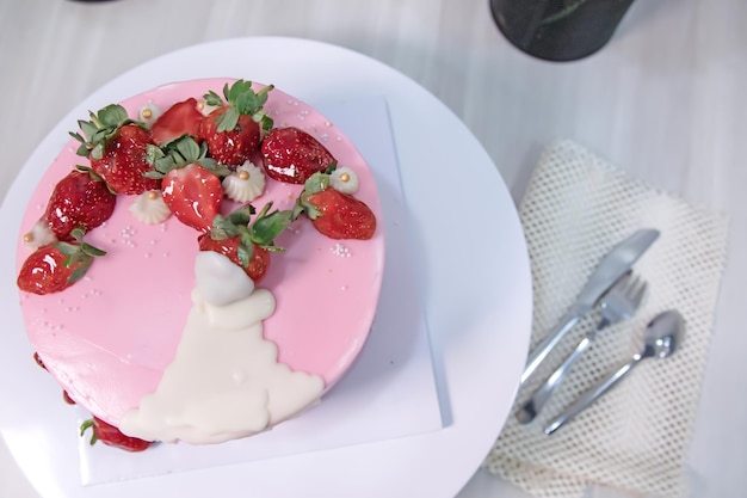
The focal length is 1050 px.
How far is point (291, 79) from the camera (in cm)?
68.9
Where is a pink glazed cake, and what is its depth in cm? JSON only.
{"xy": [178, 315], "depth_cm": 57.5}
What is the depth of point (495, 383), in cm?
63.8
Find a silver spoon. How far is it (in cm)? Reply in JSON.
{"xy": [652, 349], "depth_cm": 69.3}
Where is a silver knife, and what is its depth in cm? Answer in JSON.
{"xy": [593, 291], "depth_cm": 70.0}
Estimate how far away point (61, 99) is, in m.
0.757
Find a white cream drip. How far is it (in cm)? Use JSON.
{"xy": [222, 376], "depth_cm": 56.3}
